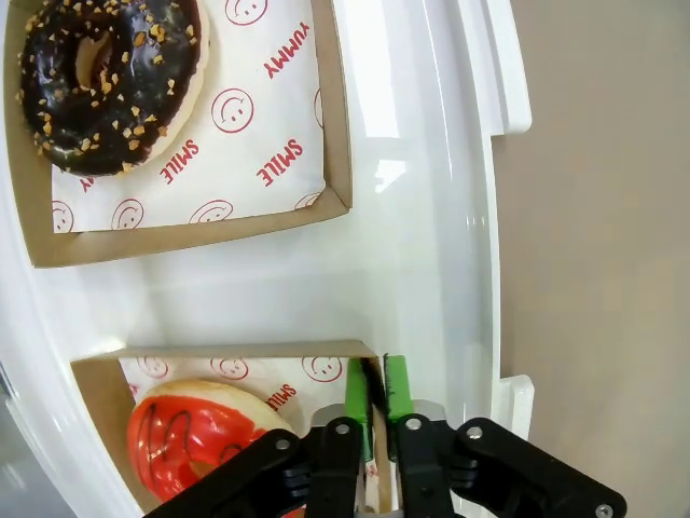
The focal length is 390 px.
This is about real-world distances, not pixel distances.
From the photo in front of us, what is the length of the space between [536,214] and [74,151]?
185 mm

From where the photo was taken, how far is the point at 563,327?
0.164 m

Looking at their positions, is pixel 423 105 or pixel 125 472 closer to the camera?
pixel 423 105

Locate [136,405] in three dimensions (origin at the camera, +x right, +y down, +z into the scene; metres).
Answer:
(-0.098, 0.066, 0.158)

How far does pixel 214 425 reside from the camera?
14.7 centimetres

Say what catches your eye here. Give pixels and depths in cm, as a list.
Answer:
- red-glazed donut [190, 449]: 14.9 cm
- brown cardboard boat [249, 350]: 16.1 cm

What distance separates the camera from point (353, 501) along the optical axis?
75 mm

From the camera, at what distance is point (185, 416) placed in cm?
14.8

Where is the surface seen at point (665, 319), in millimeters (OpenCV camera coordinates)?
(176, 30, 161)

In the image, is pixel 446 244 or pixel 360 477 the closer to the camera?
pixel 360 477

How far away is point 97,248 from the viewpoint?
0.137 meters

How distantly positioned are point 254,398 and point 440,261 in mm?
99

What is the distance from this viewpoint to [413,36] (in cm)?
12.5

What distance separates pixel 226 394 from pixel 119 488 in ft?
0.506

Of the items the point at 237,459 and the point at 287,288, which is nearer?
the point at 237,459

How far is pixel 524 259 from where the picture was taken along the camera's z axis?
0.156 m

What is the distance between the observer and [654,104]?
0.132 m

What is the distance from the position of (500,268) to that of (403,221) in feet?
0.161
